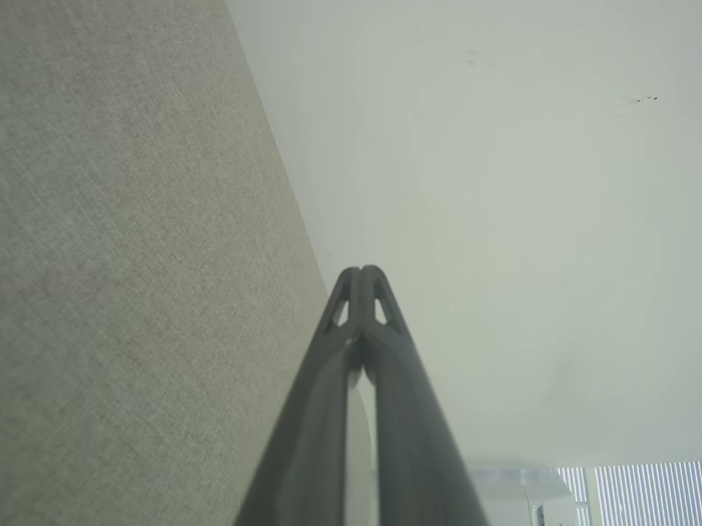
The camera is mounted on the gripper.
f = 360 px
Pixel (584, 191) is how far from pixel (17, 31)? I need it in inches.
Around 27.3 in, point to point.
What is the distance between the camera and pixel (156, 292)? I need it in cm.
Somewhere near 19.5 cm.
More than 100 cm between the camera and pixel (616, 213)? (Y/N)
N
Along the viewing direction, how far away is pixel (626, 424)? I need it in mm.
Somewhere near 883 mm.
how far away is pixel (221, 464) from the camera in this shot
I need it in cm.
Approximately 23.3 cm.
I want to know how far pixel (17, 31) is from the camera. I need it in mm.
About 137 mm.
